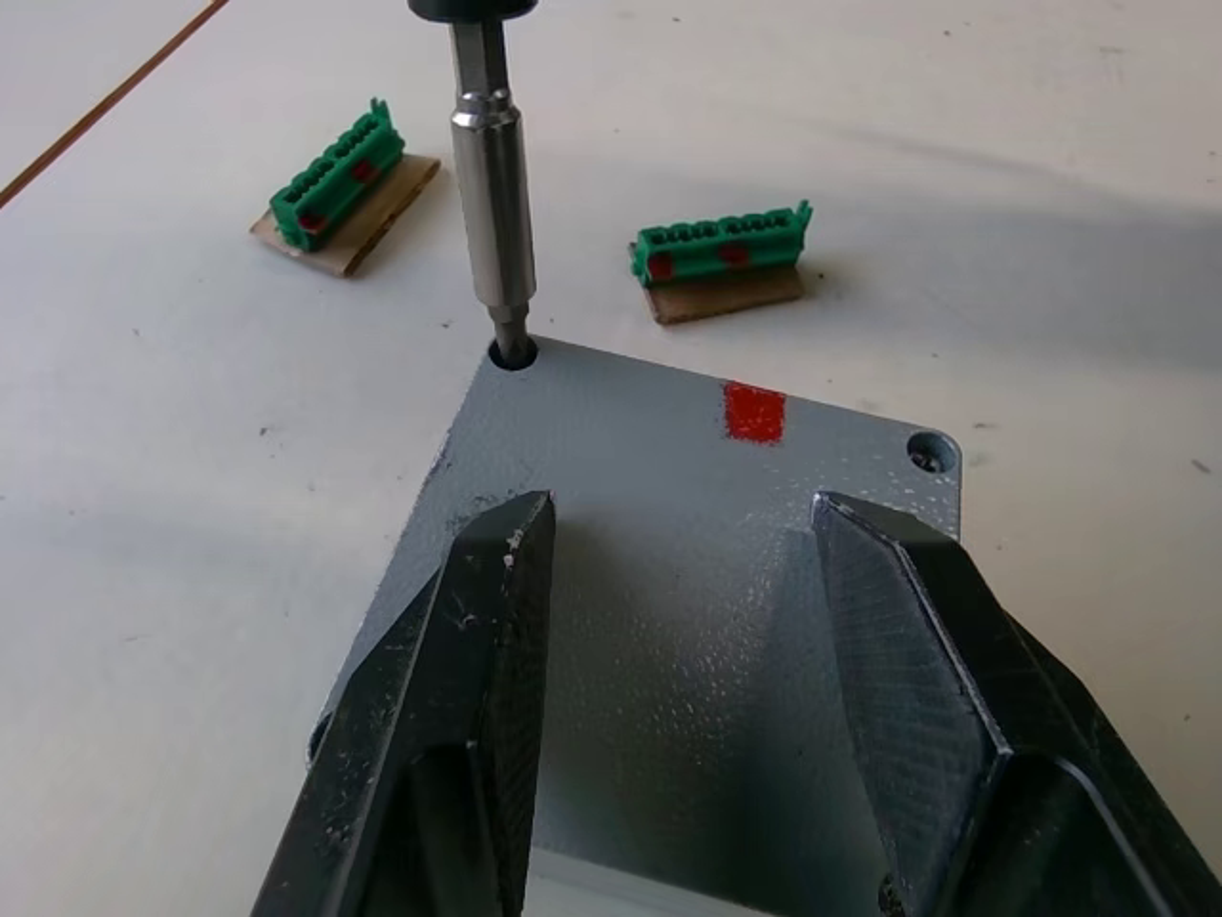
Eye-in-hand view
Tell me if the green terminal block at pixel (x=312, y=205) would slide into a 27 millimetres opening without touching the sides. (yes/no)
yes

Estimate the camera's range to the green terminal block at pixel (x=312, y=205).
190 millimetres

